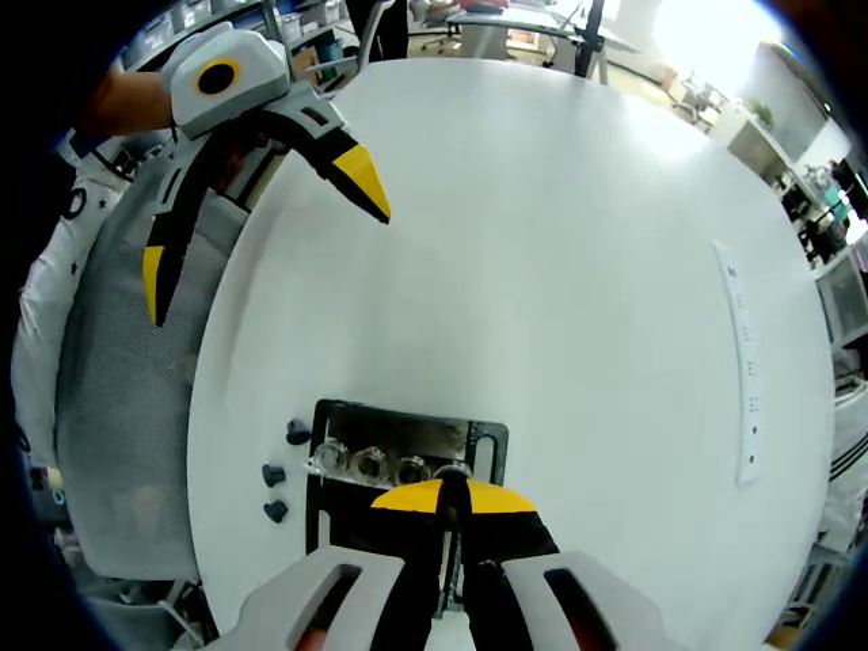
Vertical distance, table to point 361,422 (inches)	1.8
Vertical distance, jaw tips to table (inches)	2.5
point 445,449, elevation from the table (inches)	1.8
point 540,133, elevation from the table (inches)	0.0
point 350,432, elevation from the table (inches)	1.8
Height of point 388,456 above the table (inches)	1.8
